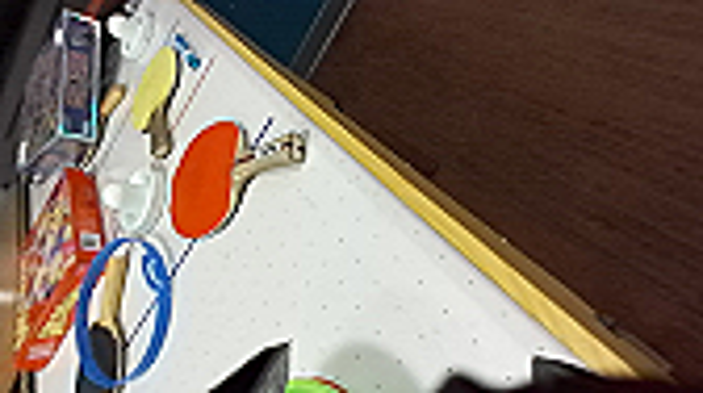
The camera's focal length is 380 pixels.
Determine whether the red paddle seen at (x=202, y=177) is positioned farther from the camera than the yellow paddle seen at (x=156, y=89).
nope

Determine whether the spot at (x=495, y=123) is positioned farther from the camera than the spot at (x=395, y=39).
nope

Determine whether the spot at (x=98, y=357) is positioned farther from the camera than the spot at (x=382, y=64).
nope

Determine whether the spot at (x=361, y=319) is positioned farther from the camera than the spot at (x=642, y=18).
nope

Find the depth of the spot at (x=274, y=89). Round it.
44 centimeters

